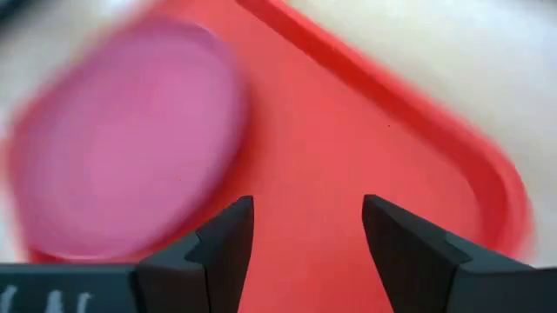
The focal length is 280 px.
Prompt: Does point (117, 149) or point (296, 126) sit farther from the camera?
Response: point (117, 149)

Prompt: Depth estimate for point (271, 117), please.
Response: 26.7 centimetres

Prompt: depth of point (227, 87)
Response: 28.1 centimetres

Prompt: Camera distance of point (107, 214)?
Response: 27.1 centimetres

